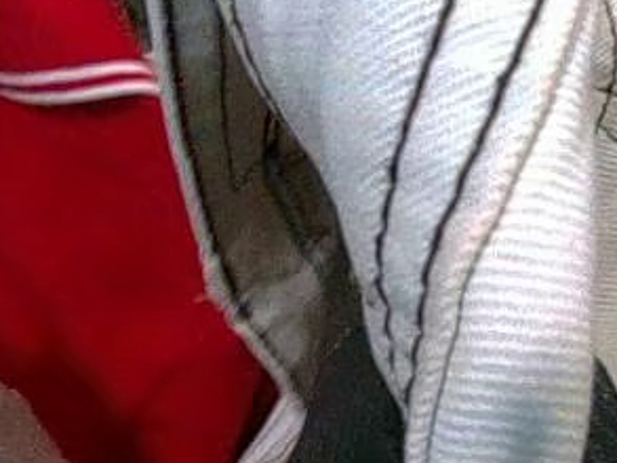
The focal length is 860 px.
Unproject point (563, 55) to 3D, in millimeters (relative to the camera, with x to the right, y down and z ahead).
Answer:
(17, -12, 56)

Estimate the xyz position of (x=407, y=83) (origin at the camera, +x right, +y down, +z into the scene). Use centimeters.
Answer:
(0.7, -1.0, 5.9)

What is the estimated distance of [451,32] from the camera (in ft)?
0.19

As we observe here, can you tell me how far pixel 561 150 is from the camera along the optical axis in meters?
0.06

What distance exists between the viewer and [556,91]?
0.06 metres

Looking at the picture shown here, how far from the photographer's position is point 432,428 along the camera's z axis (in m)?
0.06

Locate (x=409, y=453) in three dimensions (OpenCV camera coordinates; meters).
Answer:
(0.007, 0.016, 0.058)

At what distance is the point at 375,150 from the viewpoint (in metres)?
0.06

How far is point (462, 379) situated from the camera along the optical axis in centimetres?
5.5

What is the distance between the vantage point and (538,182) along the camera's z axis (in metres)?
0.06

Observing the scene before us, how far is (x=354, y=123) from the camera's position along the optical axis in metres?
0.06

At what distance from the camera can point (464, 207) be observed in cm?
5.6
